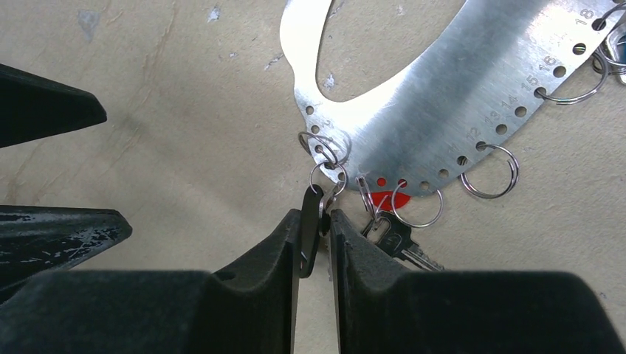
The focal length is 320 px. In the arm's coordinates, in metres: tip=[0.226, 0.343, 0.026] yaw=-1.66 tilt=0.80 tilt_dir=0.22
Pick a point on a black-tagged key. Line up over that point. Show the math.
Black-tagged key: pixel (311, 223)
Where the gripper would land: (320, 211)
Error right in the picture ≈ -0.004 m
Error up in the picture ≈ -0.005 m
Picture right, in the arm's axes = (cos(yaw), sin(yaw)) = (cos(-1.66), sin(-1.66)) = (-0.089, -0.996)
Picture up, in the arm's axes = (-sin(yaw), cos(yaw)) = (0.996, -0.089)
Move = error right × picture right + error up × picture up = -0.004 × (-0.089, -0.996) + (-0.005) × (0.996, -0.089) = (-0.005, 0.004) m
Goal = tip + move = (0.226, 0.343) + (-0.005, 0.004) = (0.221, 0.347) m
Length of the move = √((-0.005)² + 0.004²) = 0.006 m
Lined up before moving (within 0.02 m)? 0.006 < 0.02, so yes
